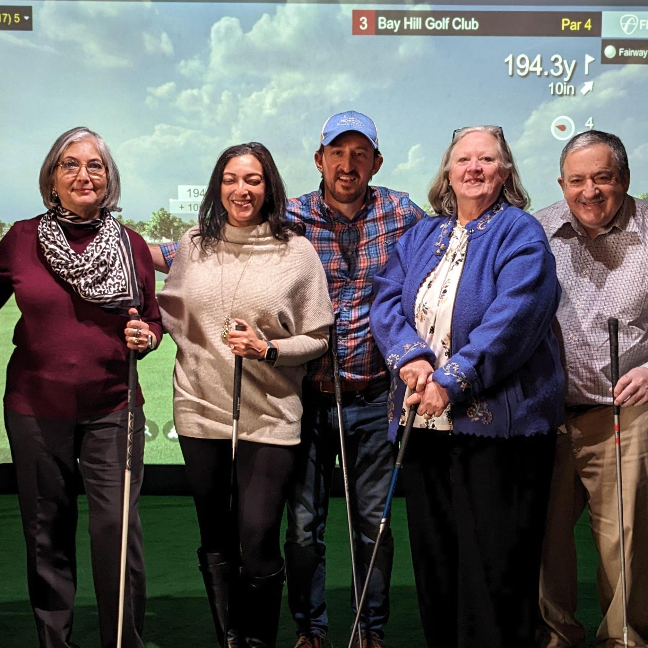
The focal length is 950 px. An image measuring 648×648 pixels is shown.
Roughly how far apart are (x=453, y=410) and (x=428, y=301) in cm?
32

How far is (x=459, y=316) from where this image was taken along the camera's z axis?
265 centimetres

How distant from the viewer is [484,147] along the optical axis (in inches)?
105

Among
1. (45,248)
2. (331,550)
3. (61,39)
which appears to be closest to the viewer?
(45,248)

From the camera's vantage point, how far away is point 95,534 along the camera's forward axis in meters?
2.63

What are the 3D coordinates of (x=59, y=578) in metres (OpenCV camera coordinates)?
(-0.75, 0.72, 2.64)

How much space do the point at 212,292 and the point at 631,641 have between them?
64.3 inches

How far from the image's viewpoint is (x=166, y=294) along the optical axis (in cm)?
272

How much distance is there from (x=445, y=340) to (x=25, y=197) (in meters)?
3.65

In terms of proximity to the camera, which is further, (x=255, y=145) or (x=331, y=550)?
(x=331, y=550)

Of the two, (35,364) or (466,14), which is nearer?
(35,364)

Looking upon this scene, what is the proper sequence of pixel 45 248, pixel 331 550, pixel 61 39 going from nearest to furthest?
1. pixel 45 248
2. pixel 331 550
3. pixel 61 39

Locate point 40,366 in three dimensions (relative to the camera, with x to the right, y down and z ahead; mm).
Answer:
(-772, 116, 2554)

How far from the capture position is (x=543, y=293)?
8.58 ft

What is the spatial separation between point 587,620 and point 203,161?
3353 mm

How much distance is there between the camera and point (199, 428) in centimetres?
264

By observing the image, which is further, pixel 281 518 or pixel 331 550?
pixel 331 550

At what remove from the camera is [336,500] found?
559cm

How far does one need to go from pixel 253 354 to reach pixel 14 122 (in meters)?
3.61

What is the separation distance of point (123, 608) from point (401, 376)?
3.26 ft

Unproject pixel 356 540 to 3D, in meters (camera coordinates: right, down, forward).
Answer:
(0.10, 0.70, 3.04)

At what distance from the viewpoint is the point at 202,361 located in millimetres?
2678

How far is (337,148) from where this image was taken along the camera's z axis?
2916 mm
